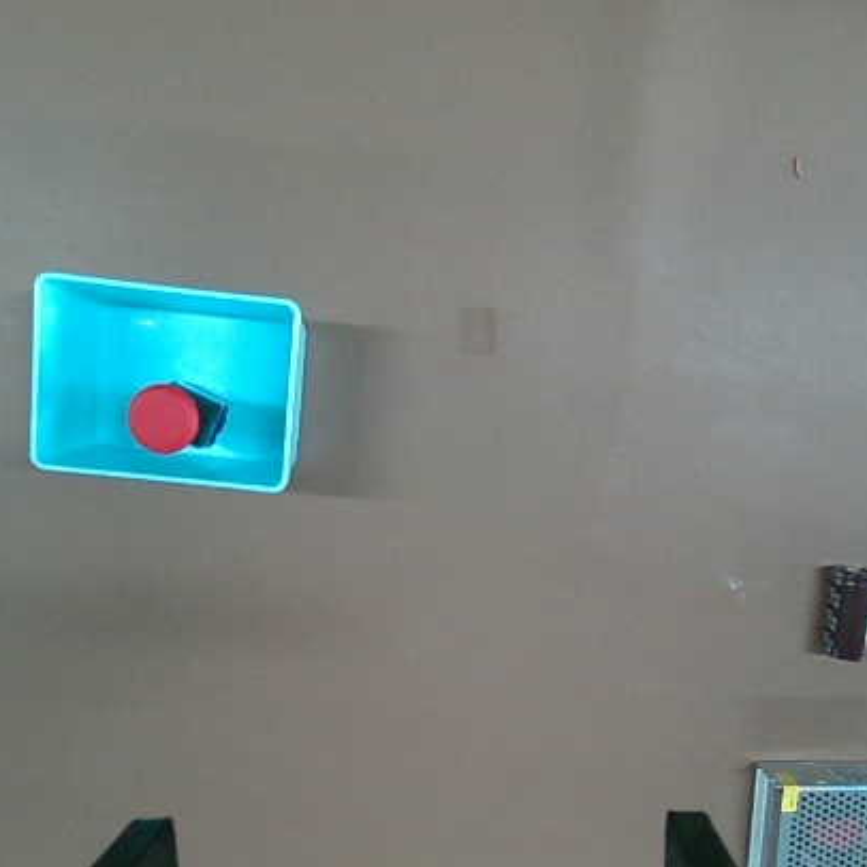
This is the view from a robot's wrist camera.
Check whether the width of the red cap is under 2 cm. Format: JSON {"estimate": false}
